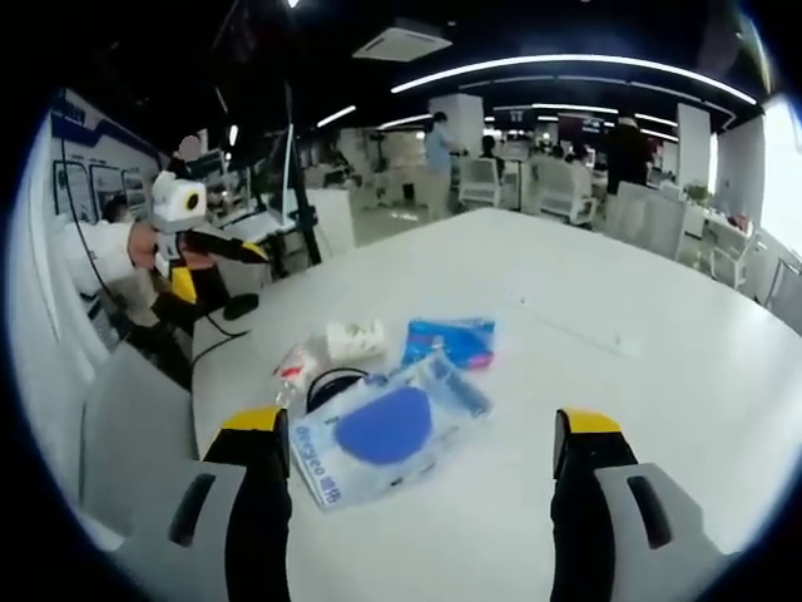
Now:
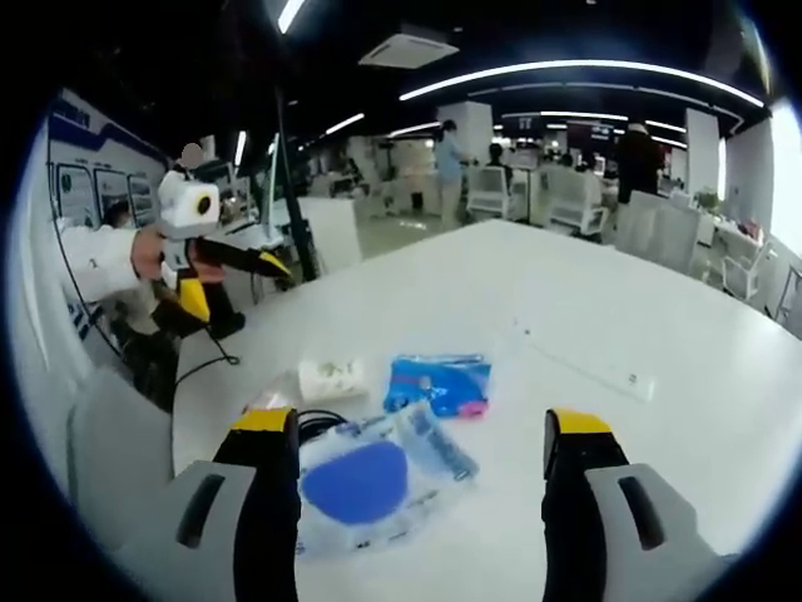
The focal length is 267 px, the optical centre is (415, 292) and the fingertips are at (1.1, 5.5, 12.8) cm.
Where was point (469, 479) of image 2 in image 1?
[485, 415]
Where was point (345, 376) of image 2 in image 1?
[368, 336]
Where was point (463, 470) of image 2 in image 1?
[479, 408]
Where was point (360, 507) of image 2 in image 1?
[390, 447]
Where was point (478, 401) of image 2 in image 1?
[484, 355]
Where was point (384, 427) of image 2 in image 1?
[407, 374]
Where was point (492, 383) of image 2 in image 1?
[496, 340]
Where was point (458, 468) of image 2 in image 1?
[474, 406]
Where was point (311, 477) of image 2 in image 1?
[343, 424]
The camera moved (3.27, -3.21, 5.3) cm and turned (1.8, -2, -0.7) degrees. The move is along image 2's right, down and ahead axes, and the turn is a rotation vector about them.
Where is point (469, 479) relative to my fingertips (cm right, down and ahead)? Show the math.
Match in image 1: (485, 415)
Lens distortion: too large to triangulate
Depth by eye: about 19.8 cm
Right of the camera: about 5.0 cm
Down from the camera: about 17.4 cm
Offset = (right, down, depth) - fingertips = (5.0, 17.4, 19.8) - (1.1, 5.5, 12.8) = (3.9, 11.9, 7.0) cm
Between the fingers? no
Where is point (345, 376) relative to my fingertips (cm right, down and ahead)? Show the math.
Match in image 1: (368, 336)
Lens distortion: too large to triangulate
Depth by eye: about 30.5 cm
Right of the camera: about -8.5 cm
Down from the camera: about 10.3 cm
Offset = (right, down, depth) - fingertips = (-8.5, 10.3, 30.5) - (1.1, 5.5, 12.8) = (-9.6, 4.8, 17.7) cm
Between the fingers? no
